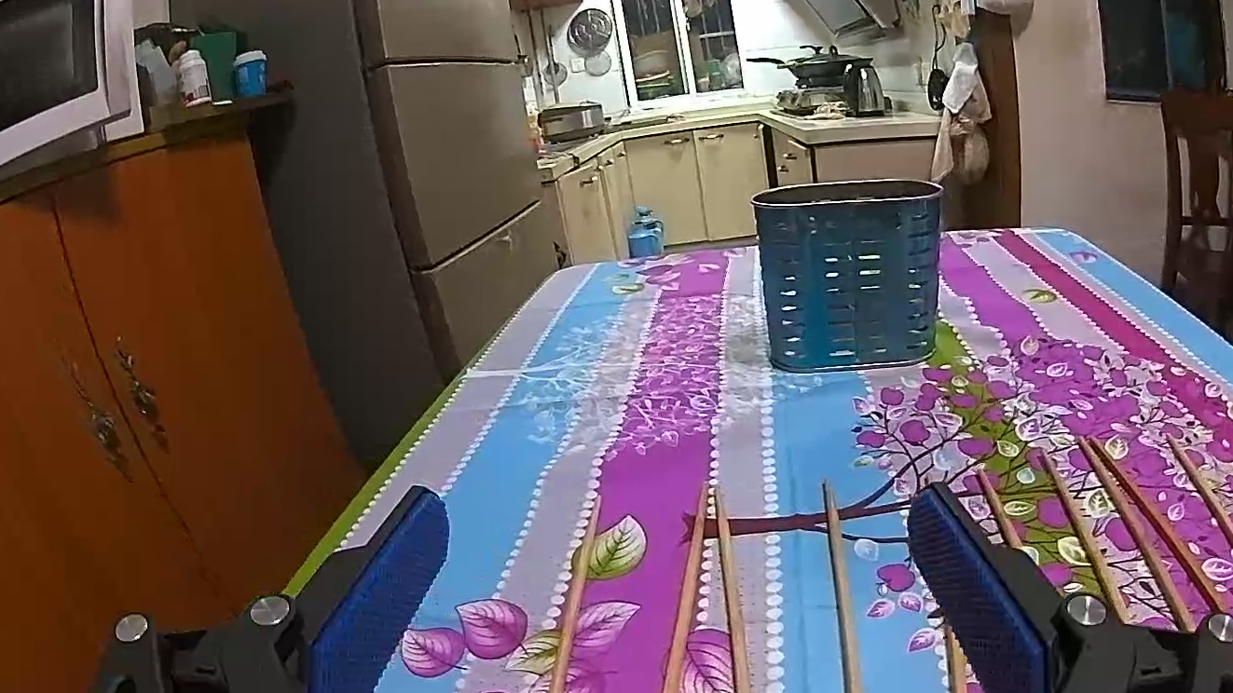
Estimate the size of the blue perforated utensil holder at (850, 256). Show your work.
Real size ≈ 16.1 cm
Edge pixels: (846, 182), (858, 367)
Apparent size = √((858 − 846)² + (367 − 182)²) = 185 px
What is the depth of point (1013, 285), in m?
0.567
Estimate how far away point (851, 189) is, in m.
0.477
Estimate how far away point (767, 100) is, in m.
3.277
